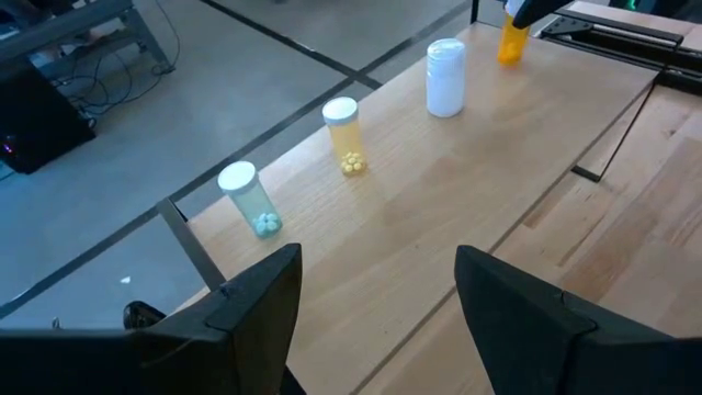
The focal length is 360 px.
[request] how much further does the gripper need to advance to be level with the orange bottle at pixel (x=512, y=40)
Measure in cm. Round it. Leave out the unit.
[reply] 28
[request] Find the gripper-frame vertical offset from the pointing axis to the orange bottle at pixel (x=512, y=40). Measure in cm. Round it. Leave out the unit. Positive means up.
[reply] 9
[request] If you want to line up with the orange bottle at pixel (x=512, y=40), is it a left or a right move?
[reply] right
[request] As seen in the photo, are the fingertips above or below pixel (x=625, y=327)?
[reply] above
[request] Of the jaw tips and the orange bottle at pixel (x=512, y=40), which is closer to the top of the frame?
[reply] the orange bottle at pixel (x=512, y=40)
